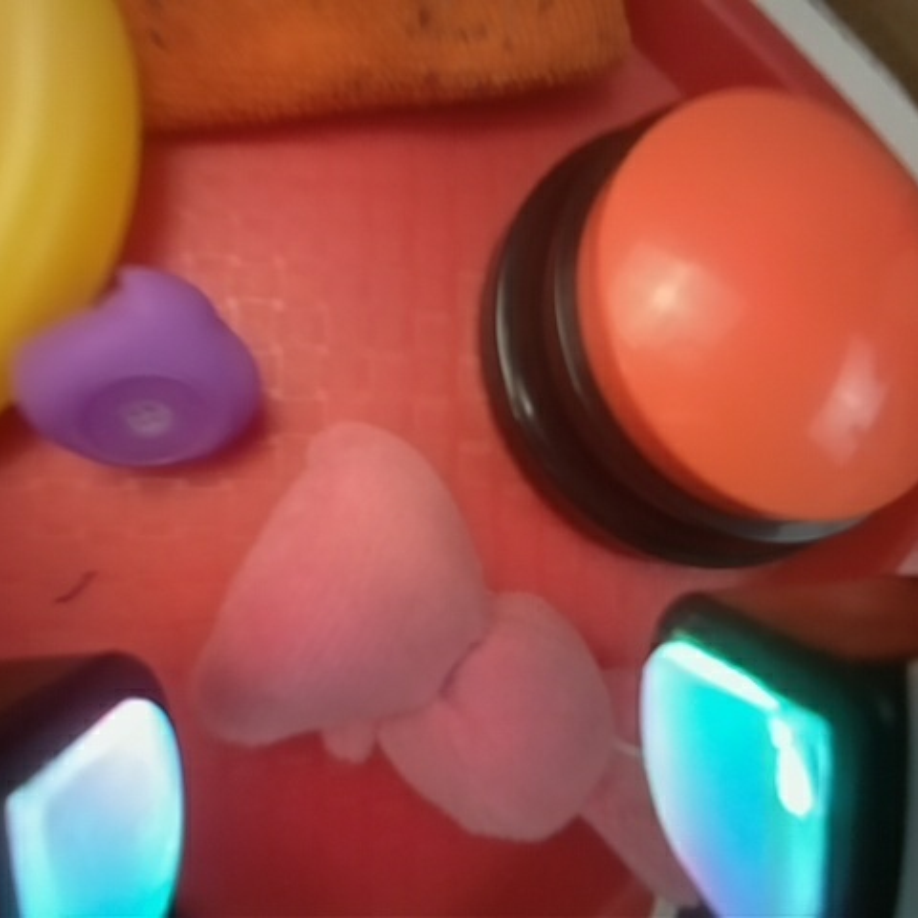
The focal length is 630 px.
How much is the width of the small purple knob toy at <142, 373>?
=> ~0.03 m.
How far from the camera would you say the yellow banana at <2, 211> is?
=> ~0.09 m.
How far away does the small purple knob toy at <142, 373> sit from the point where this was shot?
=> ~0.09 m.
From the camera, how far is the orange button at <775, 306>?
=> ~0.09 m.
